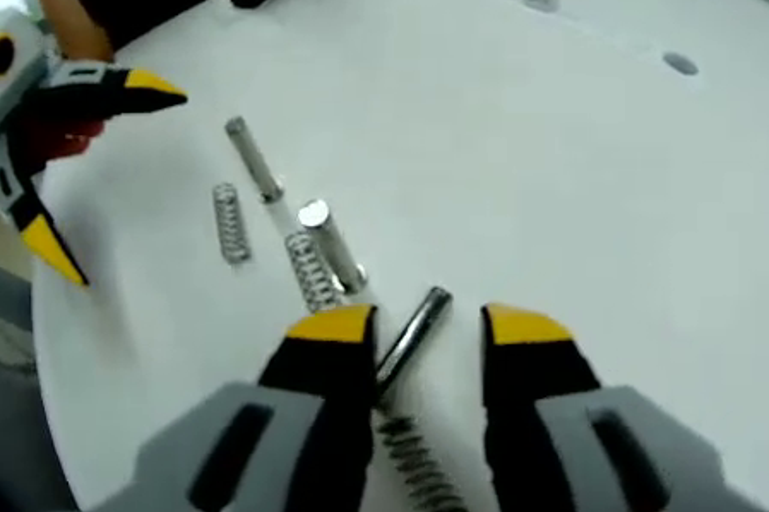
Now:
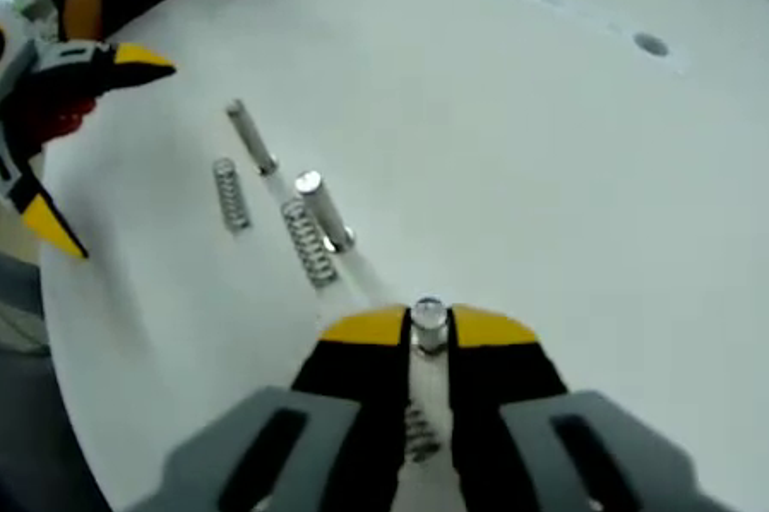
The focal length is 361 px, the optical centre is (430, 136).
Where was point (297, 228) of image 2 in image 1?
[302, 264]
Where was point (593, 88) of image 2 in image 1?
[622, 110]
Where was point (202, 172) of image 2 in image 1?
[201, 195]
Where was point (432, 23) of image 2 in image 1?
[451, 43]
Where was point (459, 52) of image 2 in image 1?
[480, 73]
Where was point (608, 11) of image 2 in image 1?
[632, 30]
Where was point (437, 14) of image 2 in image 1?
[456, 34]
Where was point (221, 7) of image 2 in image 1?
[231, 25]
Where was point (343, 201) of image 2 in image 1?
[353, 233]
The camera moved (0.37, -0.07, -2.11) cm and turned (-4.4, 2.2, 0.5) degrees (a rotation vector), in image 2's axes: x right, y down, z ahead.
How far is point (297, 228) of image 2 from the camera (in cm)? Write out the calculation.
Match in image 1: (302, 264)
Lens distortion: too large to triangulate
Depth by eye ≈ 19.3 cm
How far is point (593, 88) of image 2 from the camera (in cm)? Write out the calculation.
Match in image 1: (622, 110)
Lens distortion: too large to triangulate
Depth by eye ≈ 27.0 cm
